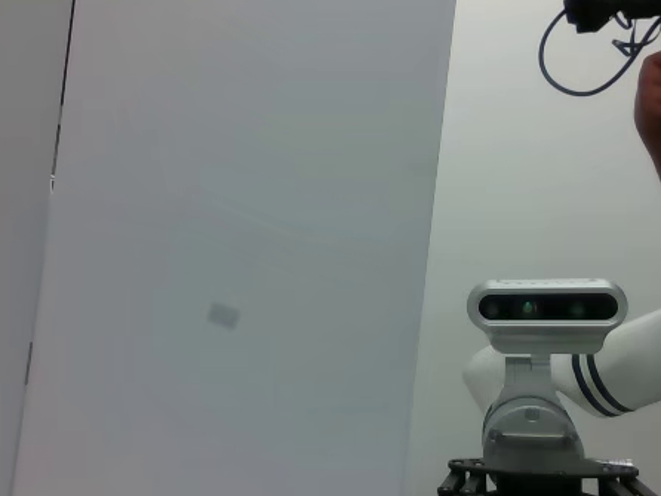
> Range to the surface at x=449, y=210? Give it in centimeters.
184.9 centimeters
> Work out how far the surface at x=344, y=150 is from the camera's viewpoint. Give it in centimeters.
96.7 centimeters
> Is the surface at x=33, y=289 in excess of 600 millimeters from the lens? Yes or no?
yes
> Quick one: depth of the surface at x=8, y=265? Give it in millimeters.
894 millimeters
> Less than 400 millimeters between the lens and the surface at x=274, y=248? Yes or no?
no
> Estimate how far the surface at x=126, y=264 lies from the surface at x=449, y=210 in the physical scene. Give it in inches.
39.6 inches
